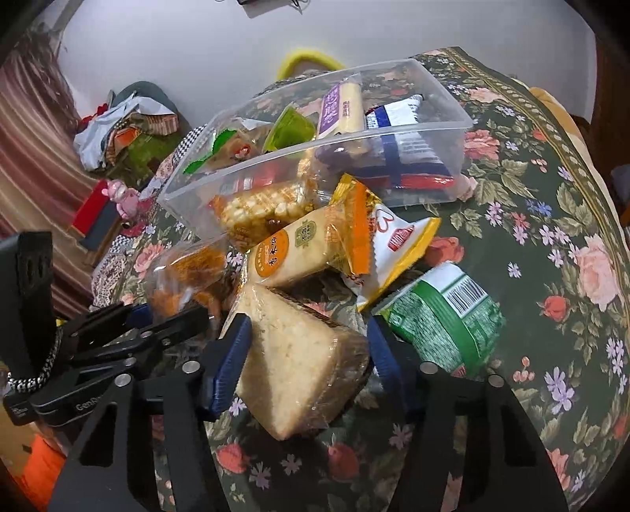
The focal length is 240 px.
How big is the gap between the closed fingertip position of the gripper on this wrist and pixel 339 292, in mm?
31

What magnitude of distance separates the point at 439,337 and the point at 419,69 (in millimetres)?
225

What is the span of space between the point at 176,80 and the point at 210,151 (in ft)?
5.049

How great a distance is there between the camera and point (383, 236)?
12.2 cm

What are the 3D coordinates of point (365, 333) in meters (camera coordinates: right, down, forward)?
(0.031, 0.040, 0.128)

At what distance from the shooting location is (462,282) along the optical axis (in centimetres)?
10.2

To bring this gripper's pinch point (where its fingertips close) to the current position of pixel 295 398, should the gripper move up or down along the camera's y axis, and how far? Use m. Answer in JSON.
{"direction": "down", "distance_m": 0.018}

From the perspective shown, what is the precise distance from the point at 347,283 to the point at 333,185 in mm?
68

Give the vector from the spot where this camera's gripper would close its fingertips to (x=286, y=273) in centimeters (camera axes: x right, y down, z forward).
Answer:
(-1.3, -3.0, 0.5)

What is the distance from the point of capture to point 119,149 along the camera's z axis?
98.8 centimetres

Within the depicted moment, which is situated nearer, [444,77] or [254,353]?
[254,353]

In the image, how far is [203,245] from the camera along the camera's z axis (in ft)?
0.536

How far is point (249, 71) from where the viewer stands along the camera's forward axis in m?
1.053

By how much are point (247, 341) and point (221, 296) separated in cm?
7.8

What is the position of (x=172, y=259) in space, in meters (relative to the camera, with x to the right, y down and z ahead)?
(-0.096, -0.002, 0.154)

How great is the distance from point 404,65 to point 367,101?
6.5 cm

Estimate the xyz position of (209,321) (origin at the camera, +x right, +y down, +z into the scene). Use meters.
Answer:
(-0.067, 0.041, 0.153)

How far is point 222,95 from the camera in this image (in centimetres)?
118.7

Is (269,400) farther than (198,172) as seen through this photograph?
No

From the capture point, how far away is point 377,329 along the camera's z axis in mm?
99

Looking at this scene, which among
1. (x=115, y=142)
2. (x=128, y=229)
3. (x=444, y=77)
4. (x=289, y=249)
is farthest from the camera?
(x=115, y=142)

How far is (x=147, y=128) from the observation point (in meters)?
1.084

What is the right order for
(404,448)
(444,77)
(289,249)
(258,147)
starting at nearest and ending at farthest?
1. (404,448)
2. (289,249)
3. (258,147)
4. (444,77)

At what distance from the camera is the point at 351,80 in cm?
18.1

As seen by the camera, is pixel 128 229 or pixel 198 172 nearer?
pixel 198 172

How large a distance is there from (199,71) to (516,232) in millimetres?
1648

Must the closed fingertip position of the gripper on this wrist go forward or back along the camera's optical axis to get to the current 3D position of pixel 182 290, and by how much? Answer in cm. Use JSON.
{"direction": "forward", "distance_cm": 1.9}
